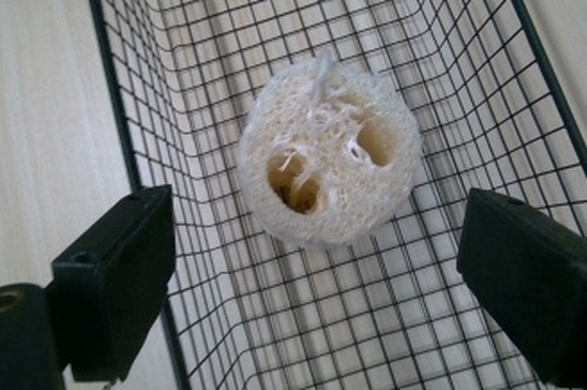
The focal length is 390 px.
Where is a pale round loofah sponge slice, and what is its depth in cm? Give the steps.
Location: (330, 167)
Edges: (299, 245), (358, 71)
Size in pixels = sqrt((358 - 299)^2 + (245 - 71)^2) = 184 px
Physical size: about 6.0 cm
Distance = focal length * physical size / size in pixels = 390 * 6.0 / 184 = 12.7 cm
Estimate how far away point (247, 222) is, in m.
0.209
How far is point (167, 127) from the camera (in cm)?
22.0
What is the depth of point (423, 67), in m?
0.212
